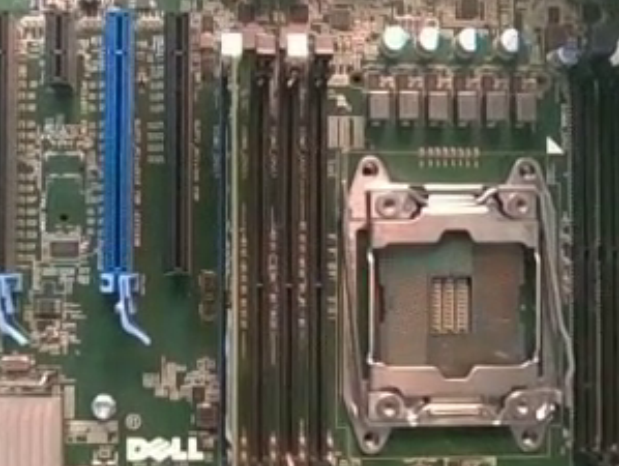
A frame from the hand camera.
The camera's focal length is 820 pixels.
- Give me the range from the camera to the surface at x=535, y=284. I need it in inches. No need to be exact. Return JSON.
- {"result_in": 12}
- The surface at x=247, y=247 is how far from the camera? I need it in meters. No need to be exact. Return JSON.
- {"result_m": 0.28}
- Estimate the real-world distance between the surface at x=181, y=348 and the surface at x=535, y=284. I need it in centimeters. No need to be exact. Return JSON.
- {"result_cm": 13}
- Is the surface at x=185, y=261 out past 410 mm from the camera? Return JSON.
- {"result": false}
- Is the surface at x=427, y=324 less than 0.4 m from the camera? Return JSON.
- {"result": true}
